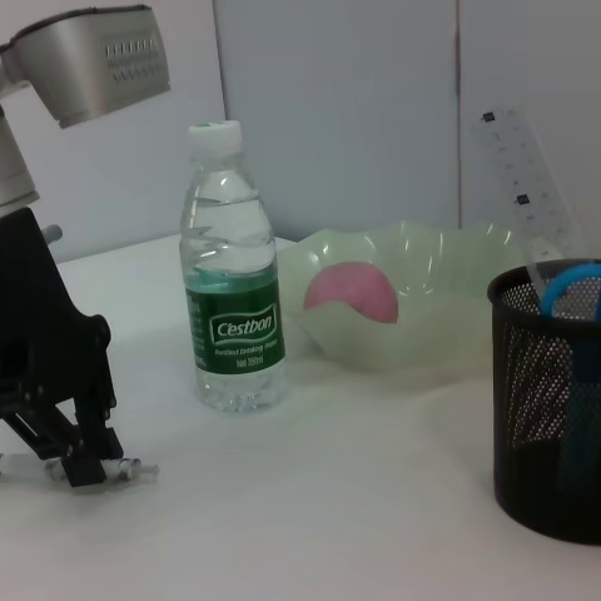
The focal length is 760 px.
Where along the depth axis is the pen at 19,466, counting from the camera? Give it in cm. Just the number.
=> 44.9
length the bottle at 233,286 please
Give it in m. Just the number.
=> 0.179
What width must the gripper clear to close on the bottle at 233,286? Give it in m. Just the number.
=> 0.059
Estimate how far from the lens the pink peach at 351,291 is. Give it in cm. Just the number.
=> 53.0
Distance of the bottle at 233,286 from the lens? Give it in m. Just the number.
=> 0.451
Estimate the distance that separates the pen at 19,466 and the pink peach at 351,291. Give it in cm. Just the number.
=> 24.8
